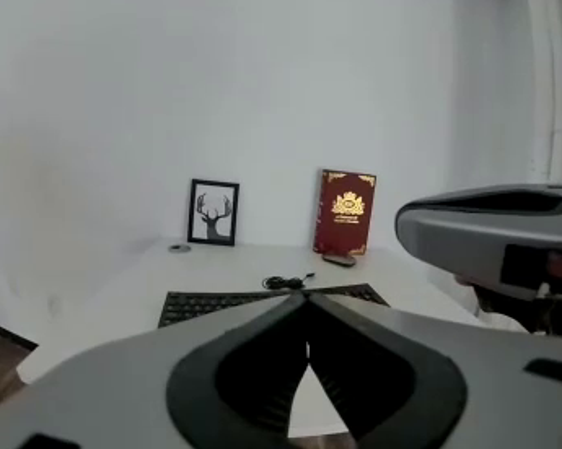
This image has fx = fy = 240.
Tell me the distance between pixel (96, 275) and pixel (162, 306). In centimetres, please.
~60.0 cm
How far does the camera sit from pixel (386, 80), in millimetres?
~710 mm
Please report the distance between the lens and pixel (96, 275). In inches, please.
~33.1 in
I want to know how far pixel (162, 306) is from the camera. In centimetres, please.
~46.4 cm
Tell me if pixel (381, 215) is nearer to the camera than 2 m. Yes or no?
yes
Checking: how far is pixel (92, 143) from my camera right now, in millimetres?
~711 mm
